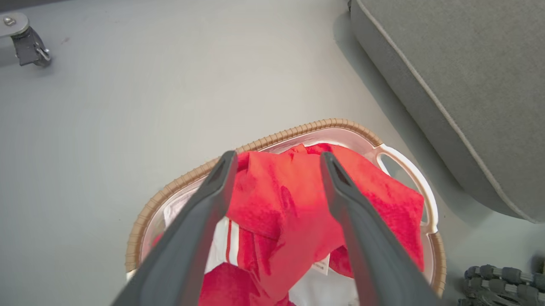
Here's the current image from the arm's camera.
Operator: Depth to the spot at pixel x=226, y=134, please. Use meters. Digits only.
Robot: 0.377
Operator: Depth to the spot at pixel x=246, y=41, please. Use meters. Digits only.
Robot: 0.458
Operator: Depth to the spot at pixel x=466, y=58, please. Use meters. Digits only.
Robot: 0.295
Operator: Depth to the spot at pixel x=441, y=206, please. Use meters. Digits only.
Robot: 0.419
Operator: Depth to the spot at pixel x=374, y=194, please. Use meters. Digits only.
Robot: 0.216
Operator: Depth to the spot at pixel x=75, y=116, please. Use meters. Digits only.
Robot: 0.330
